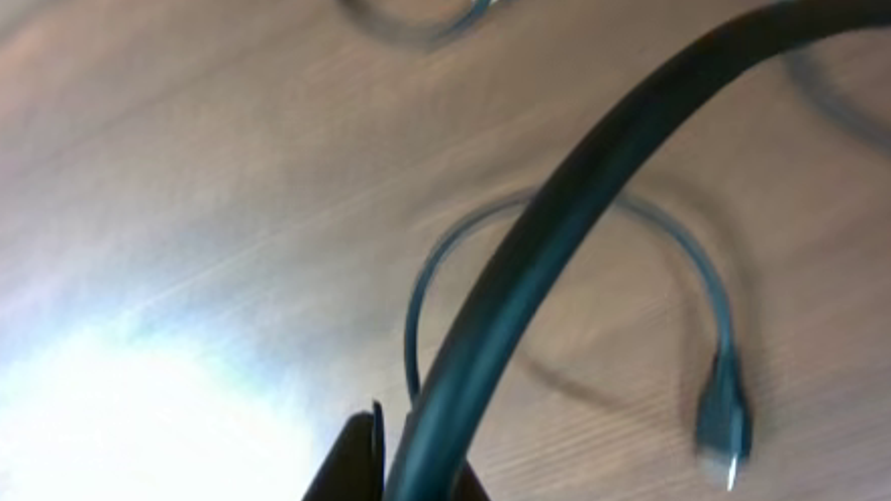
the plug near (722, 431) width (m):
0.020
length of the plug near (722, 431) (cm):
5.4
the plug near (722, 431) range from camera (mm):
271
